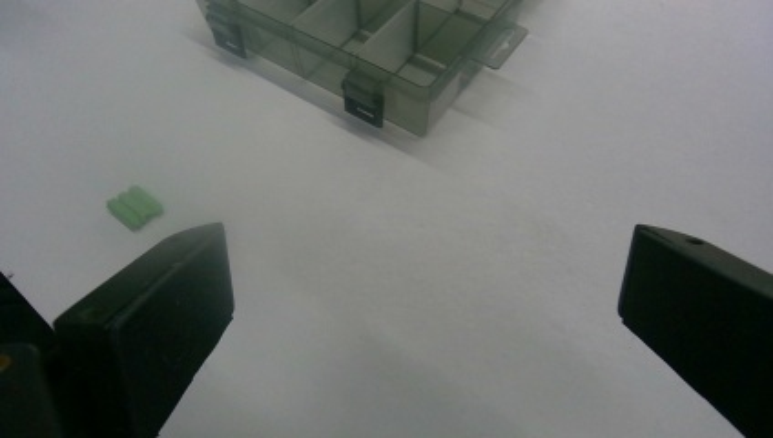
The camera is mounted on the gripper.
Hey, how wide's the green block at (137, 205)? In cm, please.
around 2.2cm
